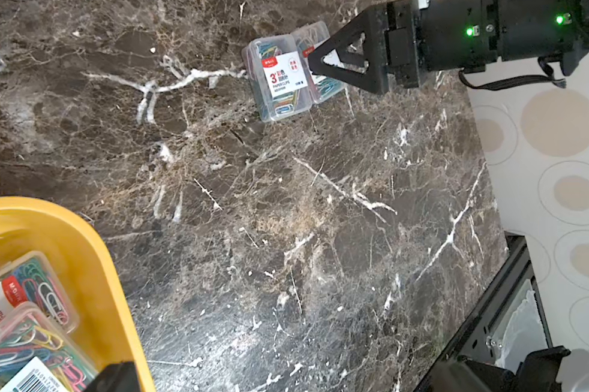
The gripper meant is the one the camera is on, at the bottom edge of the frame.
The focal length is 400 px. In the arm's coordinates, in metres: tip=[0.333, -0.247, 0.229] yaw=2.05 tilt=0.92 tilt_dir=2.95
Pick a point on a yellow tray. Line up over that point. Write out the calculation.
Yellow tray: pixel (74, 253)
Spot straight below the gripper: (83, 299)
Error right in the picture ≈ -0.009 m
Error up in the picture ≈ 0.026 m
Picture right, in the arm's axes = (cos(yaw), sin(yaw)) = (cos(2.05), sin(2.05)) = (-0.461, 0.887)
Picture up, in the arm's axes = (-sin(yaw), cos(yaw)) = (-0.887, -0.461)
Move = error right × picture right + error up × picture up = -0.009 × (-0.461, 0.887) + 0.026 × (-0.887, -0.461) = (-0.019, -0.020) m
Goal = tip + move = (0.333, -0.247) + (-0.019, -0.020) = (0.314, -0.267) m
Length of the move = √((-0.019)² + (-0.020)²) = 0.028 m
Lined up to begin with (within 0.02 m)? 0.028 ≥ 0.02, so no
